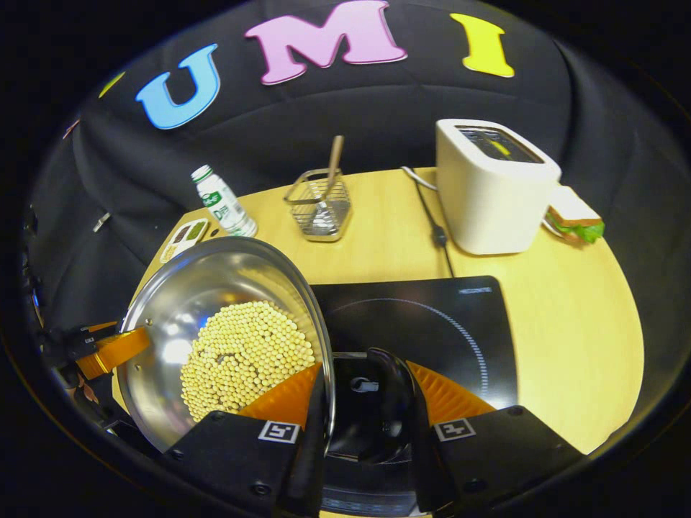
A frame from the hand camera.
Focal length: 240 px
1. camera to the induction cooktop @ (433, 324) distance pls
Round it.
21 cm
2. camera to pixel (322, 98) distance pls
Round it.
47 cm
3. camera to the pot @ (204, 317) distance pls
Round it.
22 cm
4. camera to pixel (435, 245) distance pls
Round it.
34 cm
